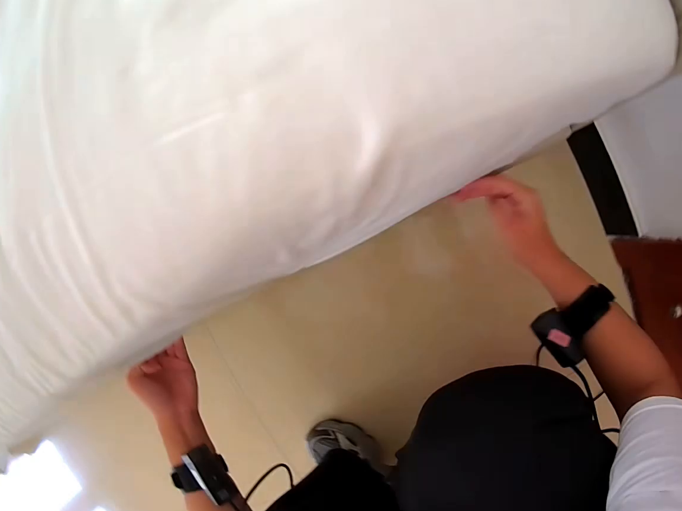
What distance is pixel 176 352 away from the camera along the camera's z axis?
1.340ft

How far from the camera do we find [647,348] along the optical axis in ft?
0.877

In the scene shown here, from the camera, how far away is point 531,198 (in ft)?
1.154

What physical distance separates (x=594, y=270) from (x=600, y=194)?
15.2 centimetres

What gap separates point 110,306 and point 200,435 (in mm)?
304

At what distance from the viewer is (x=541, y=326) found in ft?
1.132

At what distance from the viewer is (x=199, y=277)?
0.156 meters

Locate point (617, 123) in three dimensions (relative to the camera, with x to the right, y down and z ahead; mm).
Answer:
(446, -220, 436)

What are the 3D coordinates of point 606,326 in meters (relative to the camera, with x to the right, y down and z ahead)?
(0.275, 0.076, 0.300)

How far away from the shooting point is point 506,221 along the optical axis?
1.197 ft

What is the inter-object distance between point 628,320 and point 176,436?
0.521 meters

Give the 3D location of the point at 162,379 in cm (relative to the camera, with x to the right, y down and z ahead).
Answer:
(-21.5, 14.6, 37.7)

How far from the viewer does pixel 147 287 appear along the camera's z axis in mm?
147

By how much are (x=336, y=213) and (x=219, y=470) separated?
32.2 centimetres

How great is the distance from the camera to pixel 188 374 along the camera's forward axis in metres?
0.399

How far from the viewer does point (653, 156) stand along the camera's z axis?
412 mm
